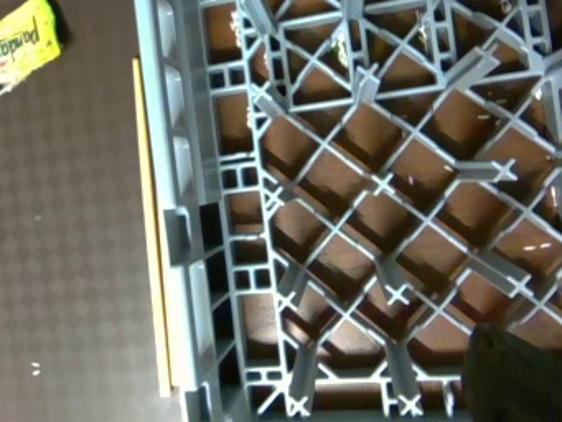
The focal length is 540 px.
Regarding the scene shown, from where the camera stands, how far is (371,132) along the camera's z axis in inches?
13.85

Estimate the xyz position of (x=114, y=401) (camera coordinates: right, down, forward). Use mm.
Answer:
(-123, 140, 387)

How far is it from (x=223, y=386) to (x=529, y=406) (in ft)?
0.960

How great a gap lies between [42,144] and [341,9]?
23.4 centimetres

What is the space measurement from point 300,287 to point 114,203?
0.145 m

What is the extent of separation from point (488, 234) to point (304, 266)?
0.369 feet

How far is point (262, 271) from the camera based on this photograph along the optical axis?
361 mm

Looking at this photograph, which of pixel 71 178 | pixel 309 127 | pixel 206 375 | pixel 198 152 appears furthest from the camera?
pixel 71 178

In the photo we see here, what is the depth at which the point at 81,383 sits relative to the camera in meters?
0.389

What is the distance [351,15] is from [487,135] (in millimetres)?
109

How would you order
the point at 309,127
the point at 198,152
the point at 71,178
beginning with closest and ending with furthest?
the point at 198,152
the point at 309,127
the point at 71,178

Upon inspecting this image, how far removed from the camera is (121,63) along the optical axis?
1.207ft

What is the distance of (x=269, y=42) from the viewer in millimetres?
344

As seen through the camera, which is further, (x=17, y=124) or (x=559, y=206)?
(x=17, y=124)

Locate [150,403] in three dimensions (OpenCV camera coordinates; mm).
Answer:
(-95, 139, 384)

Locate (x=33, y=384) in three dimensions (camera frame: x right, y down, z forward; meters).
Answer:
(-0.190, 0.135, 0.394)

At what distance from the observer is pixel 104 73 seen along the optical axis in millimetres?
370

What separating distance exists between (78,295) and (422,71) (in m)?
0.282

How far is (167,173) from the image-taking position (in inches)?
10.71

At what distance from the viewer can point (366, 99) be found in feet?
1.114

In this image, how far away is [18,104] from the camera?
379 mm

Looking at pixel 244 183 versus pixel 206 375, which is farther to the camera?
pixel 244 183
